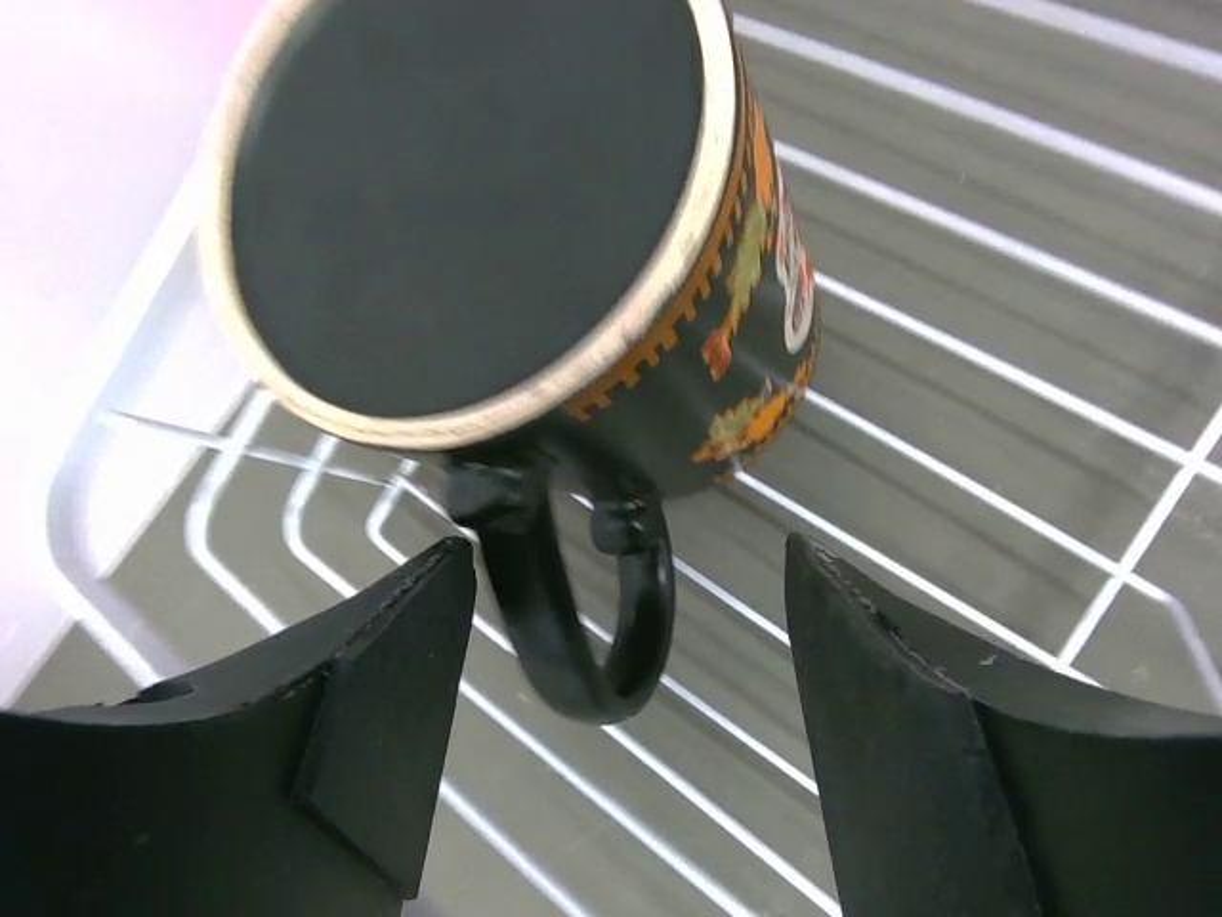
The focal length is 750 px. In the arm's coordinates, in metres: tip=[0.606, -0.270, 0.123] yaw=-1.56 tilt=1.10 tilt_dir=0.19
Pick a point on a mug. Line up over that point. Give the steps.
Mug: at (503, 249)
Spot straight below the gripper: (716, 573)
Error right in the picture: about -0.002 m
Error up in the picture: about 0.043 m
Picture right, in the arm's axes = (cos(yaw), sin(yaw)) = (cos(-1.56), sin(-1.56)) = (0.011, -1.000)
Picture up, in the arm's axes = (-sin(yaw), cos(yaw)) = (1.000, 0.011)
Move = error right * picture right + error up * picture up = -0.002 * (0.011, -1.000) + 0.043 * (1.000, 0.011) = (0.043, 0.002) m
Goal = tip + move = (0.606, -0.270) + (0.043, 0.002) = (0.649, -0.268) m
Distance to move = sqrt(0.043^2 + 0.002^2) = 0.043 m
Lined up before moving (within 0.02 m)? 0.043 >= 0.02, so no
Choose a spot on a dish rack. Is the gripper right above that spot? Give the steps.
Dish rack: at (210, 520)
Spot straight below the gripper: (716, 573)
Error right in the picture: about -0.200 m
Error up in the picture: about 0.023 m
Picture right, in the arm's axes = (cos(yaw), sin(yaw)) = (cos(-1.56), sin(-1.56)) = (0.011, -1.000)
Picture up, in the arm's axes = (-sin(yaw), cos(yaw)) = (1.000, 0.011)
Move = error right * picture right + error up * picture up = -0.200 * (0.011, -1.000) + 0.023 * (1.000, 0.011) = (0.021, 0.200) m
Goal = tip + move = (0.606, -0.270) + (0.021, 0.200) = (0.627, -0.070) m
Distance to move = sqrt(0.021^2 + 0.200^2) = 0.201 m
Lined up (within 0.02 m)? 0.201 >= 0.02, so no
